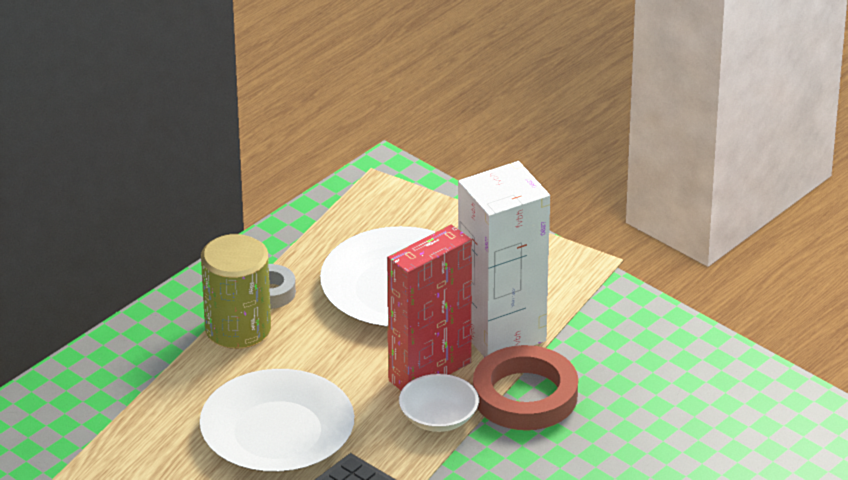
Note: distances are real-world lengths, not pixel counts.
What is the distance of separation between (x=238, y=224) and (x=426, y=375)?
74.5cm

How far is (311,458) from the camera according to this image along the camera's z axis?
3.523 m

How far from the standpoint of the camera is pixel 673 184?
16.424ft

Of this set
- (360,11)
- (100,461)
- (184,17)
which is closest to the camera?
(100,461)

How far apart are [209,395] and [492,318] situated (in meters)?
0.321

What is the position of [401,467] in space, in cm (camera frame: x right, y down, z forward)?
(-2.4, 24.2, 353.4)

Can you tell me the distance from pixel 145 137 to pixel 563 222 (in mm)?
1192

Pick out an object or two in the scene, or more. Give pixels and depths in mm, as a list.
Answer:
- box (429,307): 3569 mm

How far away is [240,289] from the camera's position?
11.917ft

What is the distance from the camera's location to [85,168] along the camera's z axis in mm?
4023

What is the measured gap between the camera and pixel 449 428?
11.664ft

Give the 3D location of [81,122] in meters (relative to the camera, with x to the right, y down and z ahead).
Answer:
(-0.410, -0.141, 3.980)

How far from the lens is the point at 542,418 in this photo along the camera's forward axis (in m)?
3.573

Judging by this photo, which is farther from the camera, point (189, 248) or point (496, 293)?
point (189, 248)

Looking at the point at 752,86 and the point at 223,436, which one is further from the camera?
the point at 752,86

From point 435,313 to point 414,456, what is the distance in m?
0.157

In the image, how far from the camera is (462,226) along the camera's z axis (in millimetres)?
3619

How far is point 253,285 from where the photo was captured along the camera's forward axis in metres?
3.637
